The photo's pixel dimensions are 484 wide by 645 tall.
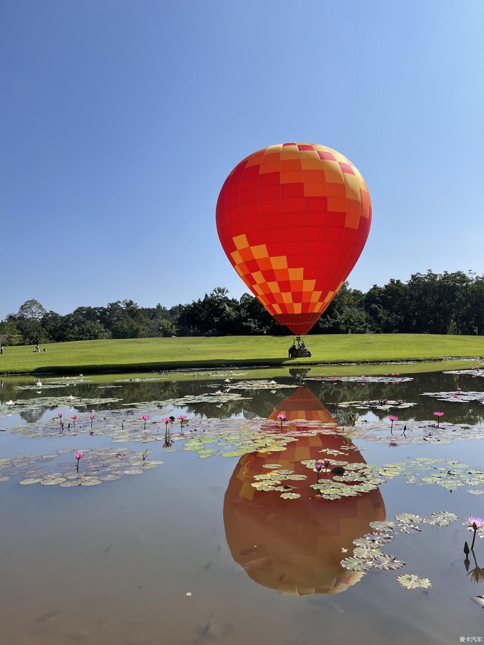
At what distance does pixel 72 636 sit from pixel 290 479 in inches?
122

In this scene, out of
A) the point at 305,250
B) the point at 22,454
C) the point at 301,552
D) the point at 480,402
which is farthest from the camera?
the point at 305,250

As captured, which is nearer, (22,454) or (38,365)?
(22,454)

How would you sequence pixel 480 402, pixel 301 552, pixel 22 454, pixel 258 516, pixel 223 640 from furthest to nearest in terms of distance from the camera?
1. pixel 480 402
2. pixel 22 454
3. pixel 258 516
4. pixel 301 552
5. pixel 223 640

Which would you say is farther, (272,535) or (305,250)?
(305,250)

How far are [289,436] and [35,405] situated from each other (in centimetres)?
775

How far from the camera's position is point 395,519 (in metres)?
4.09

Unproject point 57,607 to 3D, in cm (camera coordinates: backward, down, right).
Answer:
(-294, 194, -126)

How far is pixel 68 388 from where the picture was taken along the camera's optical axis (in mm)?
15984

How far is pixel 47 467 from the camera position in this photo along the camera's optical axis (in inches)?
240

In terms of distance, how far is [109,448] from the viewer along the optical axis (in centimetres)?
705

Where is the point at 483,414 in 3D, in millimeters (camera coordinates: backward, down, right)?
(-9219, 1959, 5136)

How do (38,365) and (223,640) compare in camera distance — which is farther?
(38,365)

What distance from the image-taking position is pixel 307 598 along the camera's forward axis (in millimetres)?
3018

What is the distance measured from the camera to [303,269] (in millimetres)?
19344

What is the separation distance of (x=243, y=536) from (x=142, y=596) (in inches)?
45.0

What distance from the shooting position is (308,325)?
851 inches

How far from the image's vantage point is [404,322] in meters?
76.0

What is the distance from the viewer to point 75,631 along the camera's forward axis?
2701mm

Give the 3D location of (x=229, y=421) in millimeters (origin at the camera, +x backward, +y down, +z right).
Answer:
(-9039, 2069, -261)

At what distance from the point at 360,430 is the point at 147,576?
5343mm

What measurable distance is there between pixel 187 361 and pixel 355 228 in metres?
11.8

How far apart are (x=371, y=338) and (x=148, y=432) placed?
32.7 metres
